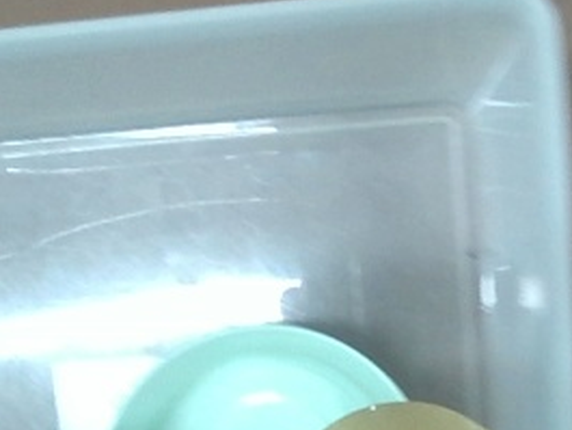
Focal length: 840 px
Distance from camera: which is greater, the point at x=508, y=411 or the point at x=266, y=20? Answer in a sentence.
Of the point at x=508, y=411 and the point at x=266, y=20, the one farther from the camera is the point at x=508, y=411.
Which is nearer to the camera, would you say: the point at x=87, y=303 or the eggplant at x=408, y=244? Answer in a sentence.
I'd need a view that shows the eggplant, and this one doesn't.
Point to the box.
x=137, y=46
